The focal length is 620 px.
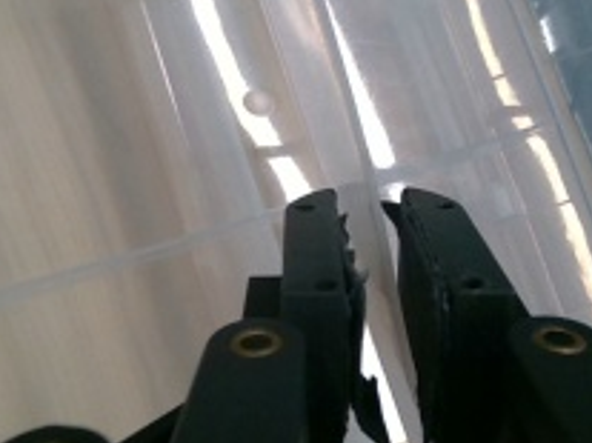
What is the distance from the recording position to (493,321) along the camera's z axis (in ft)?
0.248

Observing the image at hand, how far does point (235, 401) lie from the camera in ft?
0.204

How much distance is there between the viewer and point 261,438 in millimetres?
57

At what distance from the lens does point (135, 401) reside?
0.247 m
